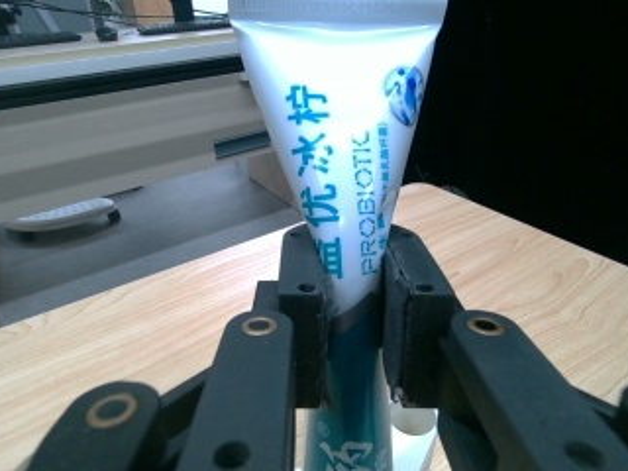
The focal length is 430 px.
The camera depth at the white toothpaste tube at (334, 148) is 8.0 centimetres.
Of pixel (108, 252) and pixel (234, 415), the more remote from the camera is pixel (108, 252).
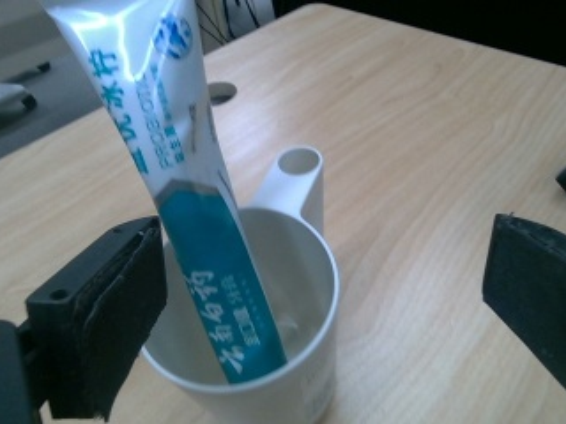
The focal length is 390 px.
The camera depth at the toothpaste tube at (174, 151) is 11.2 centimetres.
Of the white cup at (298, 292) and pixel (455, 168), the more remote from the camera is pixel (455, 168).
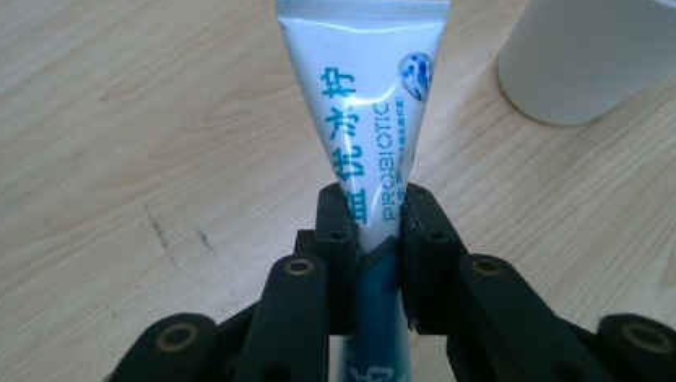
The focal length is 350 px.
The camera depth at the tube at (374, 119) is 8.2 centimetres.
Of pixel (408, 137) and pixel (199, 252), the more remote from the camera is pixel (199, 252).
